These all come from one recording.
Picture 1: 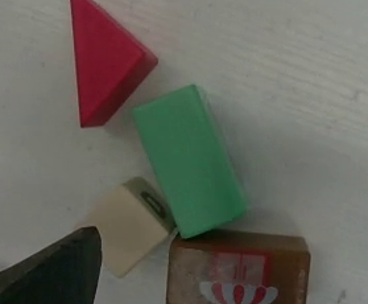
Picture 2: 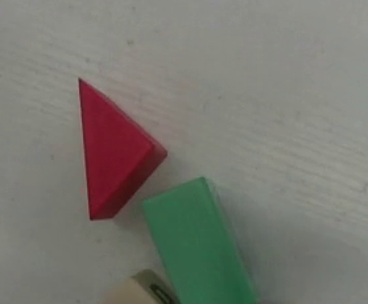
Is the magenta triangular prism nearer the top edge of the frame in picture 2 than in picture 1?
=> no
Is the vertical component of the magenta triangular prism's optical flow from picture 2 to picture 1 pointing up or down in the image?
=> up
